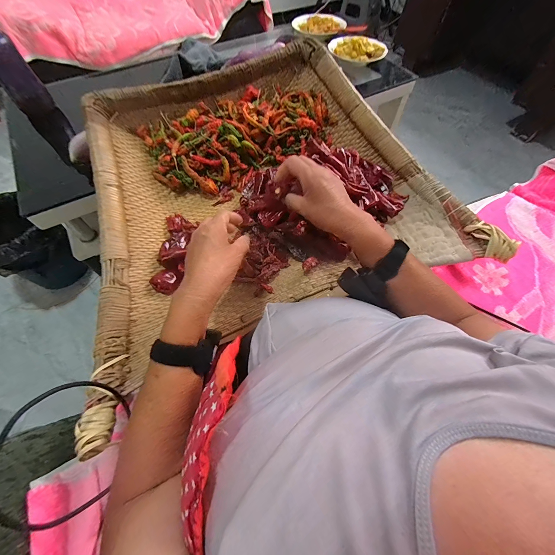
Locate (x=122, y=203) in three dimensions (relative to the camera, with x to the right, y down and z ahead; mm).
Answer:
(-298, -143, 491)

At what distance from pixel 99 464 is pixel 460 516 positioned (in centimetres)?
40.3

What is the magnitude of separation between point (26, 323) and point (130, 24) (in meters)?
1.35

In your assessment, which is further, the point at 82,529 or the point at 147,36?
the point at 147,36

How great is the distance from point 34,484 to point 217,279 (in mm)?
313

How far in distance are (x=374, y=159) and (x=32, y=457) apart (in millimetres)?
728

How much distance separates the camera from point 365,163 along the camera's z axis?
1.652ft

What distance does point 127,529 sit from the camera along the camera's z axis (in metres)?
0.20

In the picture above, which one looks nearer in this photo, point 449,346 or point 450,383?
point 450,383

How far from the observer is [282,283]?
433 mm

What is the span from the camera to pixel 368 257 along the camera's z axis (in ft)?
1.16

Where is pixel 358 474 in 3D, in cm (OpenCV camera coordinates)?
(5.0, 12.1, 15.6)

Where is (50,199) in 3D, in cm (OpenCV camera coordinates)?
(-55.1, -19.0, 61.7)

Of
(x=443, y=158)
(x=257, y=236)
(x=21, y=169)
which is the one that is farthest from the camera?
(x=443, y=158)

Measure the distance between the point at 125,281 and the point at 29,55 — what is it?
4.412 ft

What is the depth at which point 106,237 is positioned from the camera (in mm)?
434

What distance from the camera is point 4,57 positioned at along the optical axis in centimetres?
62.8

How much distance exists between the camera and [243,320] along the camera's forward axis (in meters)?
0.39

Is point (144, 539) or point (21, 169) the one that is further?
point (21, 169)

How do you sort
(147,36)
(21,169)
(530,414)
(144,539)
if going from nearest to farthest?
(530,414) < (144,539) < (21,169) < (147,36)

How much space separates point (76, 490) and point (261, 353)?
0.27 metres

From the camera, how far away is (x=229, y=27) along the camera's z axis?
1.30 m

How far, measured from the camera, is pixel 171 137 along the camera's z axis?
1.918 feet
